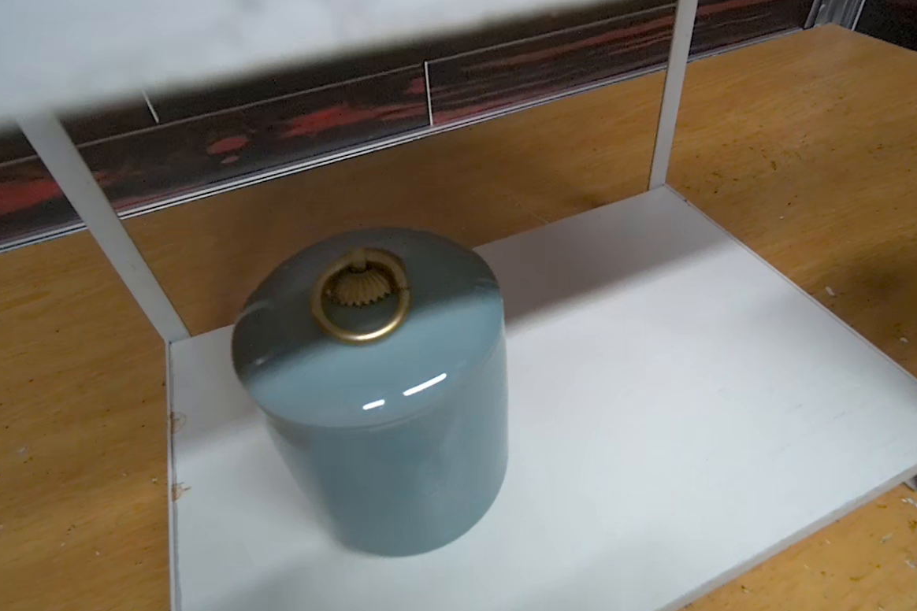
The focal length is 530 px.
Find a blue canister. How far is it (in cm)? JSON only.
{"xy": [372, 327], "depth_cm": 12.6}
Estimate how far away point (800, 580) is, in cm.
20.6
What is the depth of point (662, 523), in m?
0.184
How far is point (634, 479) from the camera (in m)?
0.195
